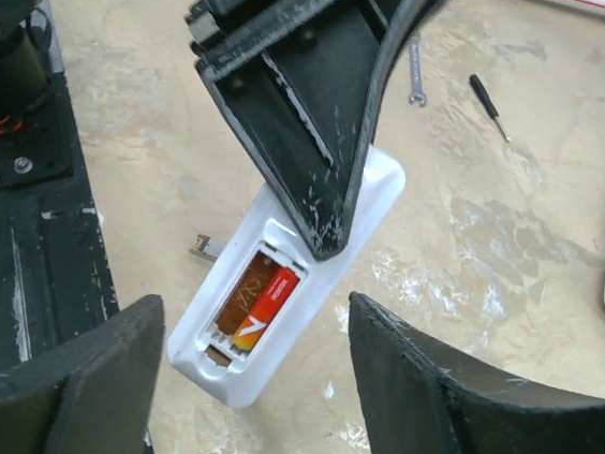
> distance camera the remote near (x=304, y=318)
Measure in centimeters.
It's about 19 cm away.
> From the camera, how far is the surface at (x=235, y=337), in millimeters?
About 198 mm from the camera.
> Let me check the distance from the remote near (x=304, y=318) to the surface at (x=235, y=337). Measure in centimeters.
About 3 cm.
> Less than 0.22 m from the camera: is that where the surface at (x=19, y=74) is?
Nope.
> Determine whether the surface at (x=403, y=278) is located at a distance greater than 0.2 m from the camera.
Yep.
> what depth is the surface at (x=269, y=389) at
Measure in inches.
Around 11 in.
